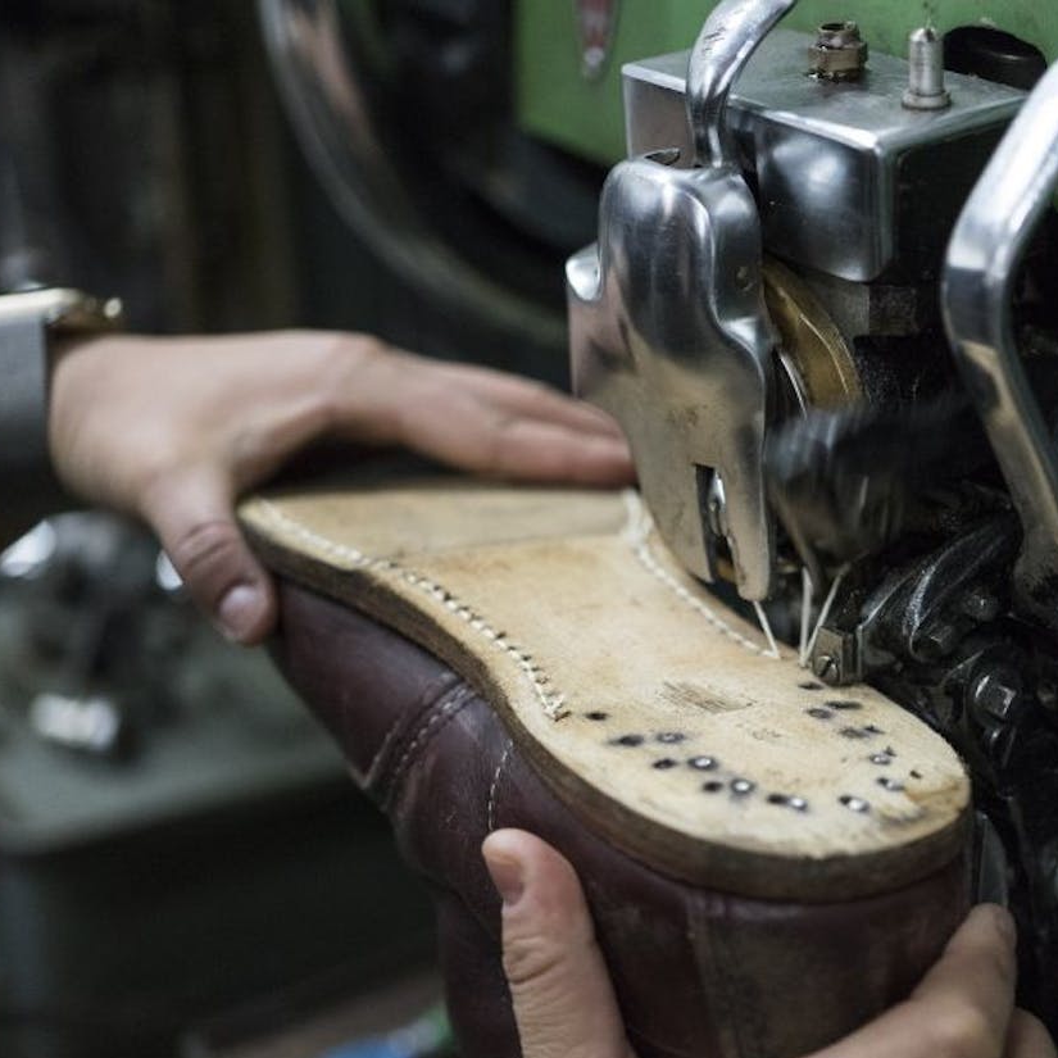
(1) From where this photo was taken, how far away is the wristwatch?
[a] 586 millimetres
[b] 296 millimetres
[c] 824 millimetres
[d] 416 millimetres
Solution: c
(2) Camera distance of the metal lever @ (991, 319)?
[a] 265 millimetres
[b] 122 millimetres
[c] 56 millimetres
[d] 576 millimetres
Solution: d
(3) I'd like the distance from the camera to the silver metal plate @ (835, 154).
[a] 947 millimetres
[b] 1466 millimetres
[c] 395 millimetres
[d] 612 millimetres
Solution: d
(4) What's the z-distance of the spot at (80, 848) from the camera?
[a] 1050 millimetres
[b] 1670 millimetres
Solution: a
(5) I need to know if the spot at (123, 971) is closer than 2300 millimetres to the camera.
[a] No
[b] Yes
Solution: b
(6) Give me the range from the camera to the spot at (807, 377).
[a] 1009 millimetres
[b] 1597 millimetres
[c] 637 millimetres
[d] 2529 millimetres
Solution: c
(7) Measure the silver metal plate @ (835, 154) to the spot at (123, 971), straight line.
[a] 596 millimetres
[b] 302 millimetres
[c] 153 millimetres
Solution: a
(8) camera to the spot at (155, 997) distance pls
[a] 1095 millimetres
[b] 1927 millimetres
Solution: a
